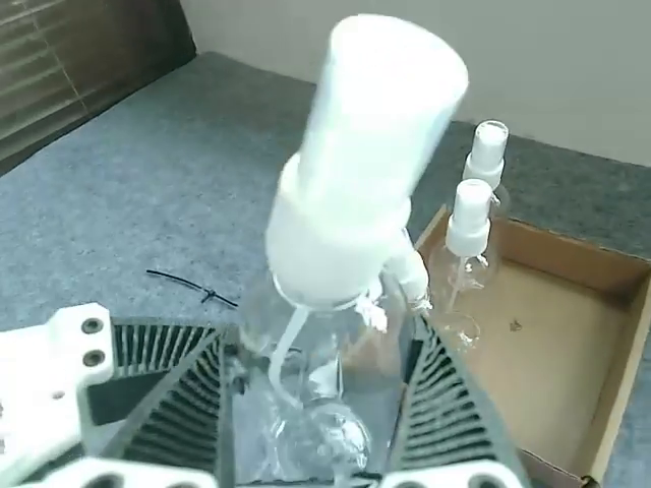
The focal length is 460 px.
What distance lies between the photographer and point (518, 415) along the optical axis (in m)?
0.294

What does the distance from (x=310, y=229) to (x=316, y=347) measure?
3.5cm

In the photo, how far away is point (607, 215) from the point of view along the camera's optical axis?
39.5cm

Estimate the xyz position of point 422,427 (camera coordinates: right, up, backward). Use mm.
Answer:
(16, -34, -86)

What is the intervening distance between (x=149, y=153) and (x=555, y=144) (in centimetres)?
47.0

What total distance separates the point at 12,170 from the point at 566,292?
0.656 metres

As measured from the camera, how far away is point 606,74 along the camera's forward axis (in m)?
0.399

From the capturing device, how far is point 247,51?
696 mm

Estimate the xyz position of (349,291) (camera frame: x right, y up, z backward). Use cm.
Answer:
(0.3, -0.9, -9.2)

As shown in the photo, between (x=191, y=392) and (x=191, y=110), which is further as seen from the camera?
(x=191, y=110)

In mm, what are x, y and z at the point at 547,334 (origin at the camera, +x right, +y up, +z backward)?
(150, -64, -327)

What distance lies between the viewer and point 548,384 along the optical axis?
0.304 metres

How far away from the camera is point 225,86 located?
2.166 feet

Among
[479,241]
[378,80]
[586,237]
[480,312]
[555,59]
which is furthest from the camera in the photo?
[555,59]

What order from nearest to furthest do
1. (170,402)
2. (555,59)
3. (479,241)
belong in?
(170,402) < (479,241) < (555,59)

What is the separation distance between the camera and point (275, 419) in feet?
0.362

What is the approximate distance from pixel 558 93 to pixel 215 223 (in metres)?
0.357

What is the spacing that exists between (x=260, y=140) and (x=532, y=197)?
0.313m

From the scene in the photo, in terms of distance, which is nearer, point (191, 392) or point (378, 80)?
point (378, 80)

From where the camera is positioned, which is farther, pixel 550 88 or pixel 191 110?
pixel 191 110

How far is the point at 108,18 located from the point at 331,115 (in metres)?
0.688

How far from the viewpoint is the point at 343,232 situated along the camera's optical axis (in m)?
0.077

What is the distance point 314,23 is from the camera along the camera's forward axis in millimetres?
576
